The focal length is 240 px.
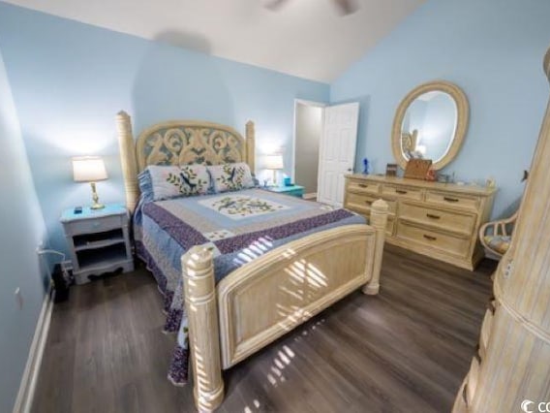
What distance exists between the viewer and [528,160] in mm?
2608

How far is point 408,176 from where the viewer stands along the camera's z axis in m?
3.39

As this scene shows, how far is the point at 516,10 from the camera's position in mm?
2542

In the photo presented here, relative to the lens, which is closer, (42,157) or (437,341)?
(437,341)

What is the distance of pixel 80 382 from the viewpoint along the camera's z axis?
134cm

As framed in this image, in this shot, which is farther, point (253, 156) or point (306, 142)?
point (306, 142)

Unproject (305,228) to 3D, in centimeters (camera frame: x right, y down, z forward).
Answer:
(21, 15, 170)

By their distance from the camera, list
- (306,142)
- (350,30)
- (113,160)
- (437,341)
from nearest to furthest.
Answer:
1. (437,341)
2. (113,160)
3. (350,30)
4. (306,142)

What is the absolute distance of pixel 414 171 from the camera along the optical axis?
10.9 feet

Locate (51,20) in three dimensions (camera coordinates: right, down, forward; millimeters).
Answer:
(-2036, -1685, 2128)

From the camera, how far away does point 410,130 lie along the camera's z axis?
11.4 ft

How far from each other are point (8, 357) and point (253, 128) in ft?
10.8

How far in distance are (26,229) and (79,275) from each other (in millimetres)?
675

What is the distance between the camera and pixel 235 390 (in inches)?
52.8

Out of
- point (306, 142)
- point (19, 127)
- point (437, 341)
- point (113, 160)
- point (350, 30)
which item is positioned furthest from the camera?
point (306, 142)

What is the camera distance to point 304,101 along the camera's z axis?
14.1ft

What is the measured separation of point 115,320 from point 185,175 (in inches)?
60.5

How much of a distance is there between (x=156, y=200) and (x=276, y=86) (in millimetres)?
2636

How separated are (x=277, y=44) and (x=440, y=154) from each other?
8.51 feet

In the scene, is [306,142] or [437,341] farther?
[306,142]

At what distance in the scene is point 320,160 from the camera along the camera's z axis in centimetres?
476

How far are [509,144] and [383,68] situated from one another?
76.5 inches

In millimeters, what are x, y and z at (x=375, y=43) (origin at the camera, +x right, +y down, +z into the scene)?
(1492, -2446, 3681)
